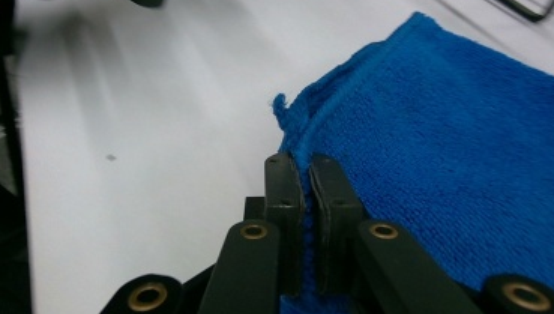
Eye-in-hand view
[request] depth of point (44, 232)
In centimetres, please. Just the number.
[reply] 16.8
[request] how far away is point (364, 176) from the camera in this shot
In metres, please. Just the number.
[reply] 0.120
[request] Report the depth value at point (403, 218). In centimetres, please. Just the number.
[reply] 10.6
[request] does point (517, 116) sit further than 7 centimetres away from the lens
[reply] yes
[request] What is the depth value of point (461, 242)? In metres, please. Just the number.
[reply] 0.097
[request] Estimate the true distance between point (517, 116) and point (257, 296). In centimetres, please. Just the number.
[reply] 13.0
